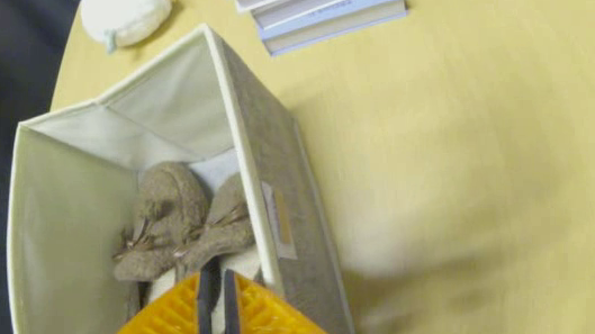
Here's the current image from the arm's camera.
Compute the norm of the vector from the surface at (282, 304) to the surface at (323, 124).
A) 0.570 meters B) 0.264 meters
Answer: B
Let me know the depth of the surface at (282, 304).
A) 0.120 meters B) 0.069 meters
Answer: A
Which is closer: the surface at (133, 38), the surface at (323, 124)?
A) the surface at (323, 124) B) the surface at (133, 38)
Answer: A
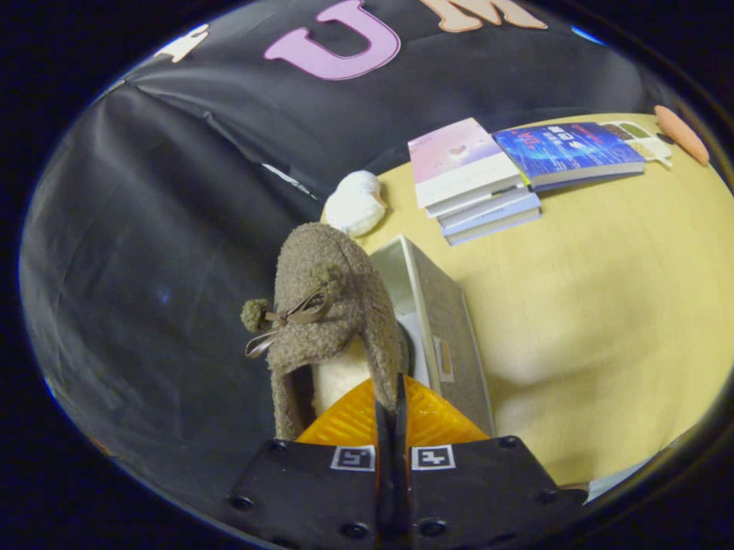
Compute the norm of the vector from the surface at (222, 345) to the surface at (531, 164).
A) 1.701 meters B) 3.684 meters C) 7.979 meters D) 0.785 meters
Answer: D
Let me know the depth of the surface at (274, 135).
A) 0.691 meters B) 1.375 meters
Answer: A
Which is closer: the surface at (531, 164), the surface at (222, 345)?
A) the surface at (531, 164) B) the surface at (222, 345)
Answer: A
